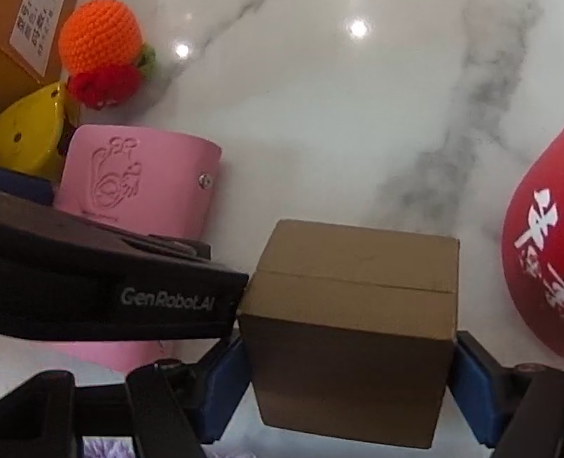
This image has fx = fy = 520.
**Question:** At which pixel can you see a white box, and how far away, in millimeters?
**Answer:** I can't spot any white box.

**Question:** Find the distance between pixel (265, 330) and the brown box at (349, 328).
**Answer:** Around 19 mm.

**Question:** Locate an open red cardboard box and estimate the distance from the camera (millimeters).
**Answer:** No open red cardboard box in view, so I can't say.

